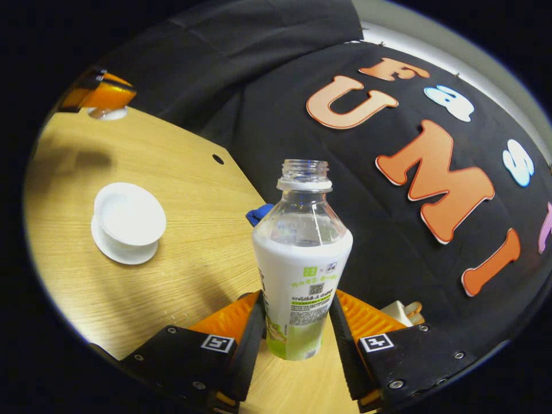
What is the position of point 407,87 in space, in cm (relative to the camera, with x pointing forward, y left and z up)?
(50.1, -56.7, 62.5)

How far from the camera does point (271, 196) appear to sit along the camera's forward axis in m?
0.68

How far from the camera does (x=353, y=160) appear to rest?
0.55 meters

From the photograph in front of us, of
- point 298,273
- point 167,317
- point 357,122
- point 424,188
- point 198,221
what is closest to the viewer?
point 298,273

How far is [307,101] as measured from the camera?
0.67 metres

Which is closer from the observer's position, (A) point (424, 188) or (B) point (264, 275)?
(B) point (264, 275)

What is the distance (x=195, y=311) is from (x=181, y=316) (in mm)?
24

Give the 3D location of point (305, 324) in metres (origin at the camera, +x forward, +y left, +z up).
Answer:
(0.100, -0.017, -0.089)

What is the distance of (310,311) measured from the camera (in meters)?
0.10

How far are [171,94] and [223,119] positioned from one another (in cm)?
34.0

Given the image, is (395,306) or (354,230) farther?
(354,230)

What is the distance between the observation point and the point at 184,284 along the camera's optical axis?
8.12 inches

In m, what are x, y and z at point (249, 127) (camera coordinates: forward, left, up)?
(0.776, 0.127, 0.413)

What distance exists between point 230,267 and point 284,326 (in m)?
0.22

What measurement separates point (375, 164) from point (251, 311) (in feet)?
1.90

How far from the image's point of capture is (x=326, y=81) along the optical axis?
654mm

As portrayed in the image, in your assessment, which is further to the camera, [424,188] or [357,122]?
[357,122]

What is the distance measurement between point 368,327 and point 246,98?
42.57 inches

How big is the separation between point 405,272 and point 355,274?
16.5 centimetres

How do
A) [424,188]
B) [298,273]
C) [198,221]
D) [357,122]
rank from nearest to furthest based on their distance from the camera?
[298,273]
[198,221]
[424,188]
[357,122]

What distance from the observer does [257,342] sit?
3.20 inches

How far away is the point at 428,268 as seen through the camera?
0.39 metres

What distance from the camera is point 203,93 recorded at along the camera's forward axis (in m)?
0.62
